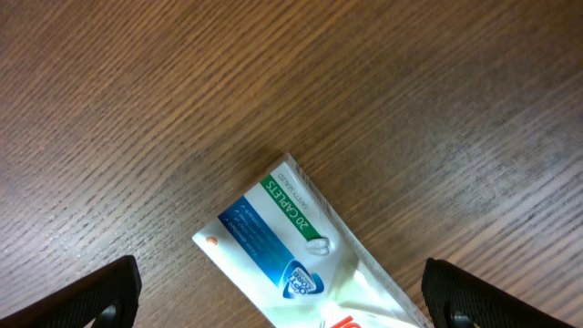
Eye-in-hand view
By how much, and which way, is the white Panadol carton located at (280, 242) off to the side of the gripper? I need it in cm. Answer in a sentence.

The horizontal offset in the image from the tool tip to the white Panadol carton is 0.3 centimeters to the left.

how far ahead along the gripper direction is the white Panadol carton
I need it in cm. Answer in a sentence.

For the fingertips to be even with the white Panadol carton, the arm must advance 2.1 centimeters.

